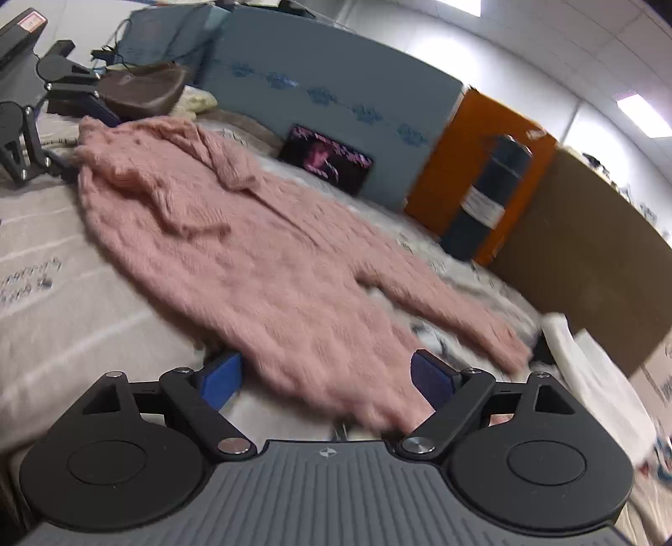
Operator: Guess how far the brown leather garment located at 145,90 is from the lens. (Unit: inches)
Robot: 16.2
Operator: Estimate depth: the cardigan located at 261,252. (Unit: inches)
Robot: 9.1
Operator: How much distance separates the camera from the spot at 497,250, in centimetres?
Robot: 51.0
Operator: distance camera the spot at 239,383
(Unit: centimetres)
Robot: 13.8
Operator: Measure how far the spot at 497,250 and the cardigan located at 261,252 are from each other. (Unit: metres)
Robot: 0.458
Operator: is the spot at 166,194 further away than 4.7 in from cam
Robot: yes
